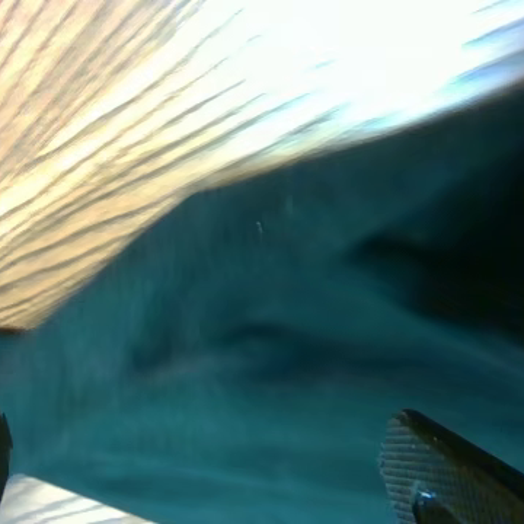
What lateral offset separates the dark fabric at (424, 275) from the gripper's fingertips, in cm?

Right 6.8 cm

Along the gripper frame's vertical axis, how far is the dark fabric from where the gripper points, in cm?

Up 0.9 cm

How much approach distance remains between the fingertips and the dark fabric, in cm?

5.4 cm

